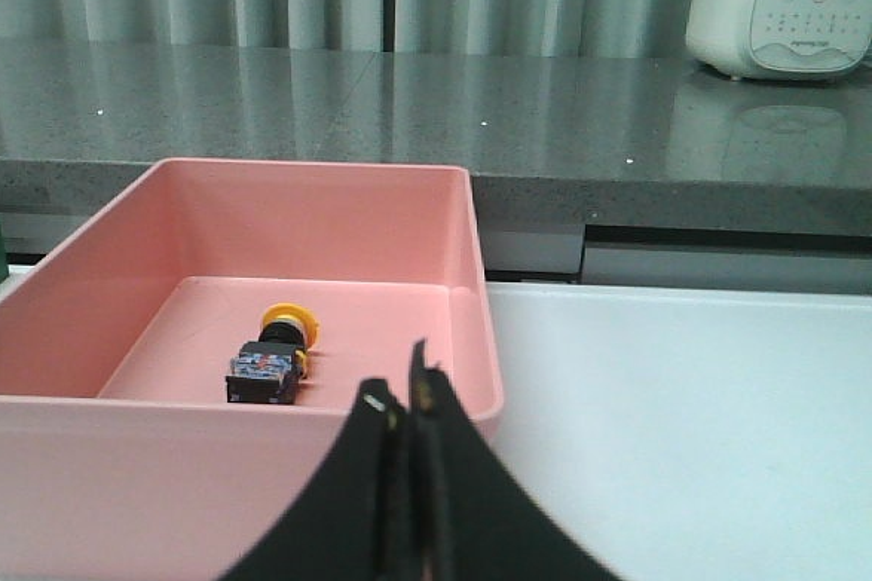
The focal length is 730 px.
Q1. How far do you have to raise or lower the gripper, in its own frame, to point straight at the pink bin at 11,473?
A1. 12.5 cm down.

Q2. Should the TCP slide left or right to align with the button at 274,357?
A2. Left.

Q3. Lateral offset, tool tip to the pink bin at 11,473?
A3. 15.7 cm left.

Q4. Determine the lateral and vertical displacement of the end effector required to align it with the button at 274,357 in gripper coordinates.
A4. 7.5 cm left and 15.1 cm down.

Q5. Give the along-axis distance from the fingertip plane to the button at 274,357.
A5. 28.1 cm.

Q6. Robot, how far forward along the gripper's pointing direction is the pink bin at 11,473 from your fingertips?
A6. 14.5 cm.

